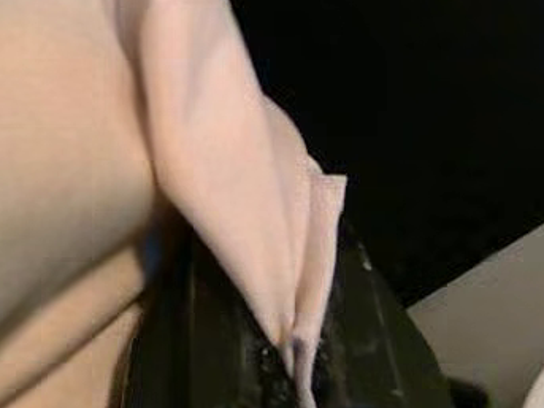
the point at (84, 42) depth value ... 8.5 centimeters
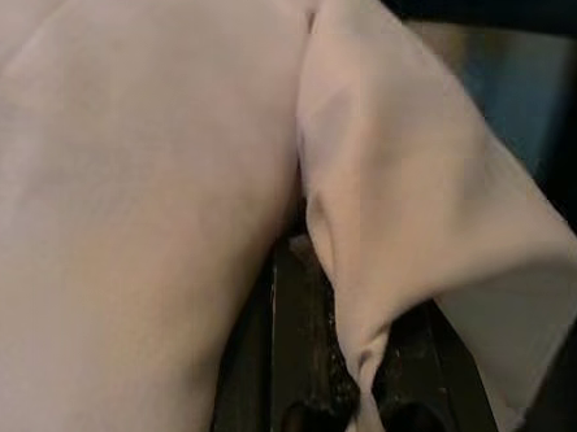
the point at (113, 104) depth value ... 8.5 centimeters
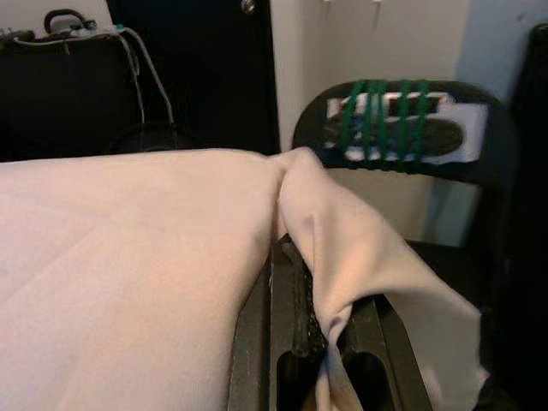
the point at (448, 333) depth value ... 9.1 centimeters
